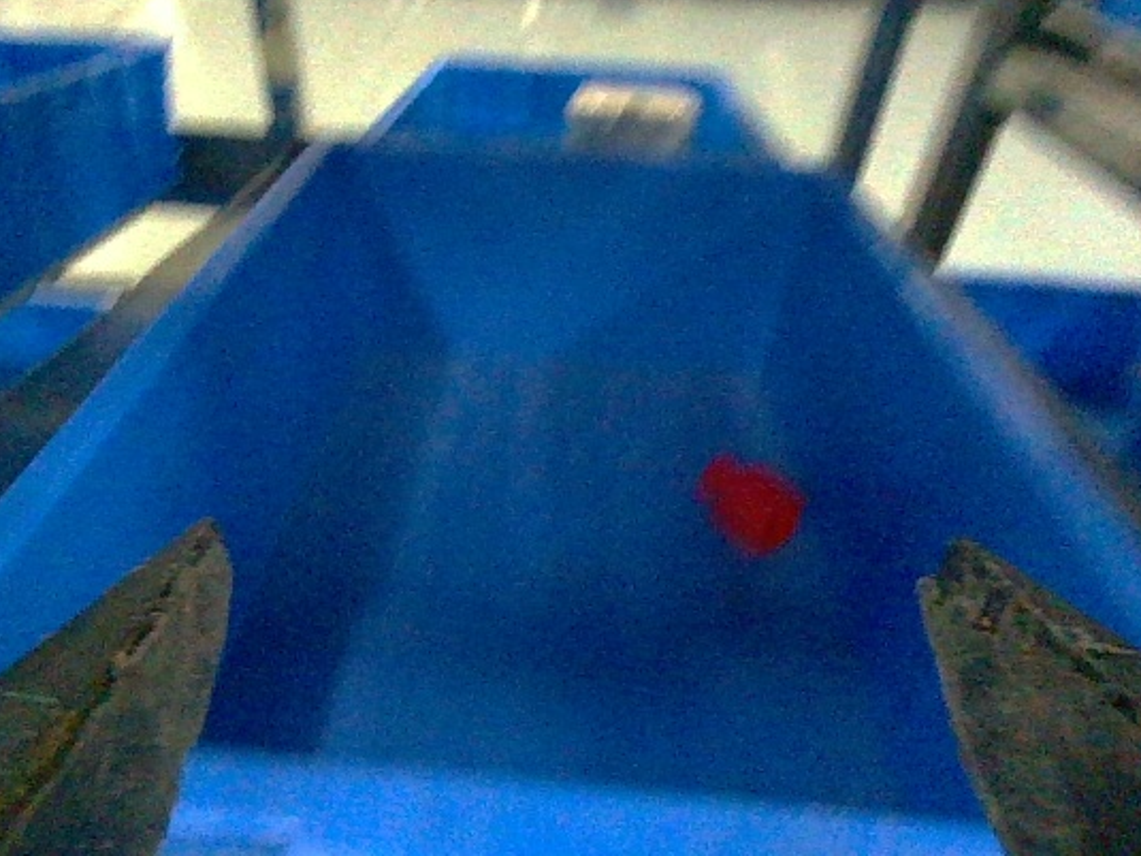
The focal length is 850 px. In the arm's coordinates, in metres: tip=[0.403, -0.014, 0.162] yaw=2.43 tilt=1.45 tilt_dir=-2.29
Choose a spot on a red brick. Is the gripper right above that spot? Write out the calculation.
Red brick: at (751, 504)
Spot straight below the gripper: below the picture
Error right in the picture ≈ 0.138 m
Error up in the picture ≈ 0.276 m
Picture right, in the arm's axes = (cos(yaw), sin(yaw)) = (cos(2.43), sin(2.43)) = (-0.757, 0.653)
Picture up, in the arm's axes = (-sin(yaw), cos(yaw)) = (-0.653, -0.757)
Move = error right * picture right + error up * picture up = 0.138 * (-0.757, 0.653) + 0.276 * (-0.653, -0.757) = (-0.285, -0.119) m
New position = tip + move = (0.403, -0.014) + (-0.285, -0.119) = (0.118, -0.133) m
Distance to move = sqrt((-0.285)^2 + (-0.119)^2) = 0.309 m
Lined up (within 0.02 m)? 0.309 >= 0.02, so no
